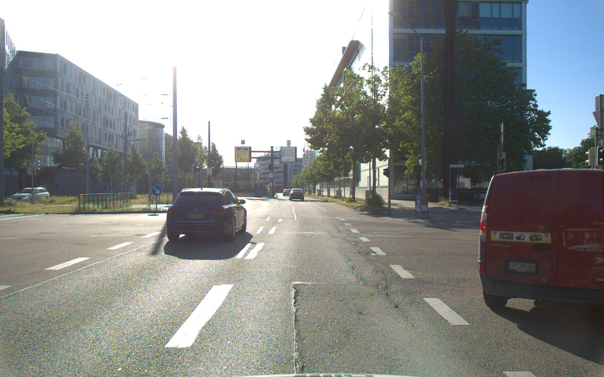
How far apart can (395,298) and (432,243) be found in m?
7.40

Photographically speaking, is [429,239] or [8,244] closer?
[8,244]

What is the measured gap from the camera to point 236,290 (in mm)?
7613

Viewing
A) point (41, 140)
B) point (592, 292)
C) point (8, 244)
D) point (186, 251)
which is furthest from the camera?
point (41, 140)

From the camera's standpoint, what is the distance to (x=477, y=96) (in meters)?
46.5

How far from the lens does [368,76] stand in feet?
122

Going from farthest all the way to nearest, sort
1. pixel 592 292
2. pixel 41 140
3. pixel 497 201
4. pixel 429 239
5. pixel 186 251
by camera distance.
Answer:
pixel 41 140
pixel 429 239
pixel 186 251
pixel 497 201
pixel 592 292

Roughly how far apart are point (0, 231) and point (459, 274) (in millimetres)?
15231

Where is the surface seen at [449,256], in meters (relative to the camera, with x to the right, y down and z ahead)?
(3.27, 1.56, 11.62)

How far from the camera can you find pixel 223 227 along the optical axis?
42.4 feet

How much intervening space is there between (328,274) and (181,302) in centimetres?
307

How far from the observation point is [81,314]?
6.16m

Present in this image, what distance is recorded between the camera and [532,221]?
5.38m

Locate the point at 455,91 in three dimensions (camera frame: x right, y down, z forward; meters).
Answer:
(14.66, -8.86, 49.97)

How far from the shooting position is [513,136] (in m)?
46.4

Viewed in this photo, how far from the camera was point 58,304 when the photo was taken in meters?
6.60

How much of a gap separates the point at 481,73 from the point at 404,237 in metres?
35.3

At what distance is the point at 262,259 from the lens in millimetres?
10594

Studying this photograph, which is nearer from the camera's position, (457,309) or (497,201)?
(497,201)

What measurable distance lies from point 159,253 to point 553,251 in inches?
338

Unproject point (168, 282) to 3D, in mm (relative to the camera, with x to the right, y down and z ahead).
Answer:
(-2207, 1481, 8077)

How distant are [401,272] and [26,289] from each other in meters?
6.27

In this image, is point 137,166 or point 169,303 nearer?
point 169,303
